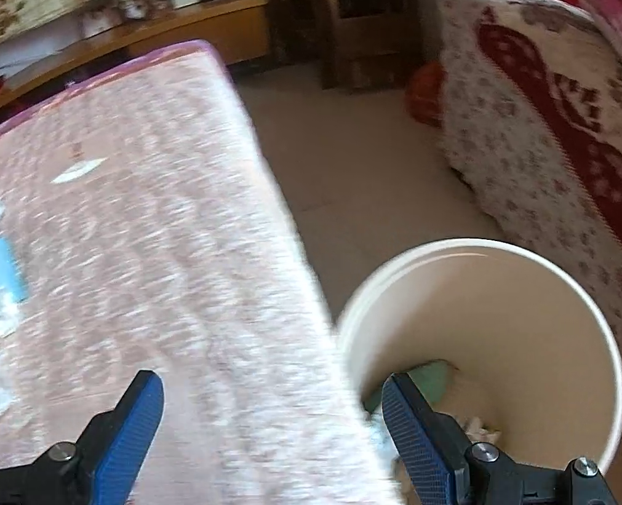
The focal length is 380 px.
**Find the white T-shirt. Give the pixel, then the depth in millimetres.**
I'd need a view that shows the white T-shirt, and this one doesn't.

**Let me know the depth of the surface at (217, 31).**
The camera is 1224 millimeters from the surface at (217, 31).

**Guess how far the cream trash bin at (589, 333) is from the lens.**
Around 278 millimeters.

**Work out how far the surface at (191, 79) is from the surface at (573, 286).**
I'd say 541 millimeters.

